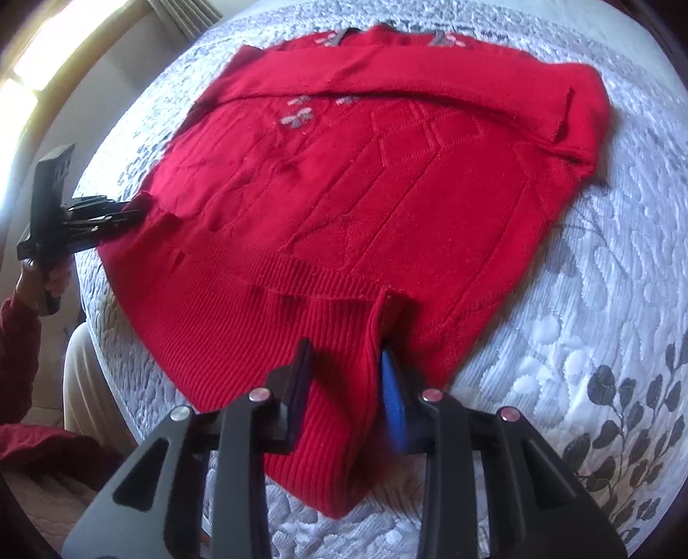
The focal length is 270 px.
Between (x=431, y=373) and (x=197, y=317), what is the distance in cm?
14.1

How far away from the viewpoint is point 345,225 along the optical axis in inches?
5.84

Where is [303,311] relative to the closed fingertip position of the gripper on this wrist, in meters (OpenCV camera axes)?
(-0.022, -0.022, 0.006)

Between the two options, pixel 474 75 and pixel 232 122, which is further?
pixel 232 122

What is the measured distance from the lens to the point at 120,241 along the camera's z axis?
0.203 metres

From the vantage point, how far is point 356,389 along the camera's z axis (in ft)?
0.375

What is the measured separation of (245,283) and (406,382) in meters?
0.110

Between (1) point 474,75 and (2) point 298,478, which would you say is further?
(1) point 474,75

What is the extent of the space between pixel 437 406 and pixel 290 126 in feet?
0.756

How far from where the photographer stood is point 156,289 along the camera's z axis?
0.560 ft

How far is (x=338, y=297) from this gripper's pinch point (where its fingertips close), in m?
0.030

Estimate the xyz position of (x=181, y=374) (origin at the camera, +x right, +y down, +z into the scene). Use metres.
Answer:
(-0.100, 0.056, 0.134)

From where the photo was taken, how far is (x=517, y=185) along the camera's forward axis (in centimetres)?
12.1

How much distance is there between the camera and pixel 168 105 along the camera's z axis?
1.145 ft

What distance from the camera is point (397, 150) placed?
0.156 meters

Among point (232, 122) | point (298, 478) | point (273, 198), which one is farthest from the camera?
point (232, 122)

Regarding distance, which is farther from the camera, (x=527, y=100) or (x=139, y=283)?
(x=139, y=283)

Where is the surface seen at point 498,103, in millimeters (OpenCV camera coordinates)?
(117, -136, 141)

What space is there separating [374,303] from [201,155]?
241mm

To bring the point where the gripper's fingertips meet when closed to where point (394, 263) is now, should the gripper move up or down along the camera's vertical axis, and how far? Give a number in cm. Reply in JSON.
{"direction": "up", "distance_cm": 4.7}

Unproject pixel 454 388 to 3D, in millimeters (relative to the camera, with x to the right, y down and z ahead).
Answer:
(51, 49, 108)

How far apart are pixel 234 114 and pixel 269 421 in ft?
0.999

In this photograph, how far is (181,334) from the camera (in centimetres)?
14.8

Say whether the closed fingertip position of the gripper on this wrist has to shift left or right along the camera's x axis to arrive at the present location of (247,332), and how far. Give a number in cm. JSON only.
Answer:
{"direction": "left", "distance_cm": 5.6}

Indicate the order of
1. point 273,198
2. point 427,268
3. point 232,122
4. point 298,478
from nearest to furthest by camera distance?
point 298,478 < point 427,268 < point 273,198 < point 232,122

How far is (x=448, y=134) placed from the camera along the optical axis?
148 millimetres

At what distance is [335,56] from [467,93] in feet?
0.559
